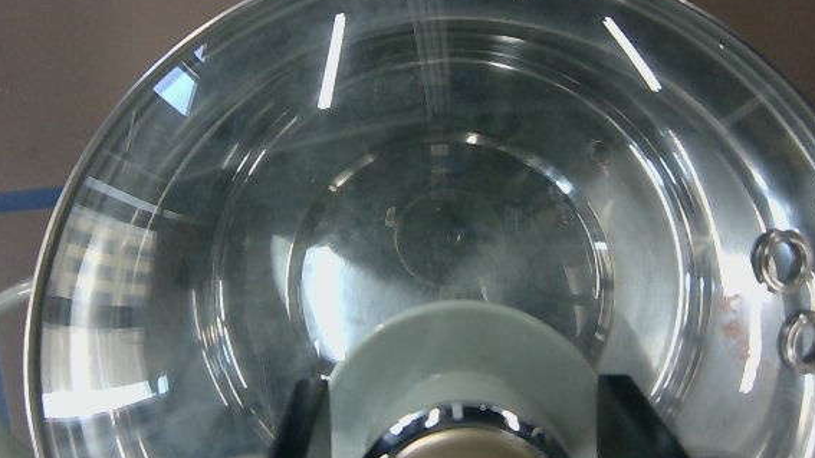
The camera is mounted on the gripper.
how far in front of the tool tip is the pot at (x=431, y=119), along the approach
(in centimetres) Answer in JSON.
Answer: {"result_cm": 11.0}
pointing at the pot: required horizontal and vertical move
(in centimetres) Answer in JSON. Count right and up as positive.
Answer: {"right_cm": -0.4, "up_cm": 6.6}
